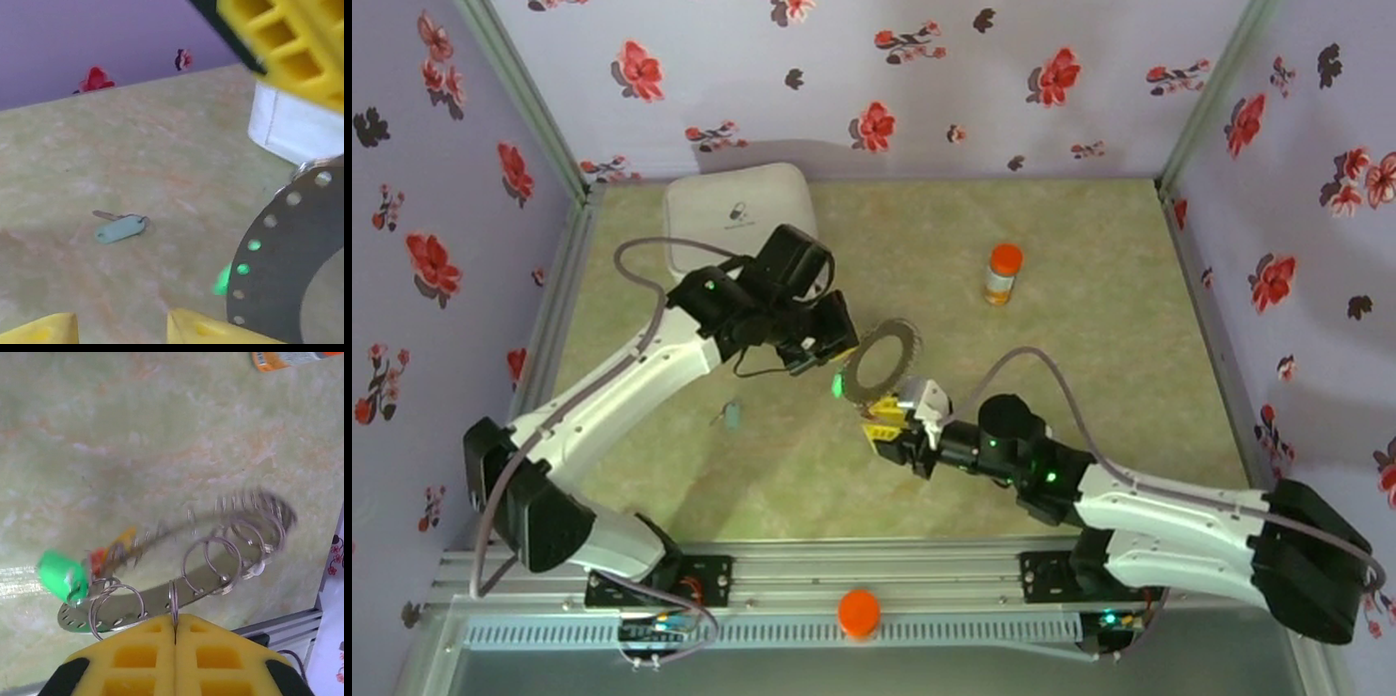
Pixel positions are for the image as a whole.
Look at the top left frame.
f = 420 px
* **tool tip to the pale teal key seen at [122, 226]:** 0.30 meters
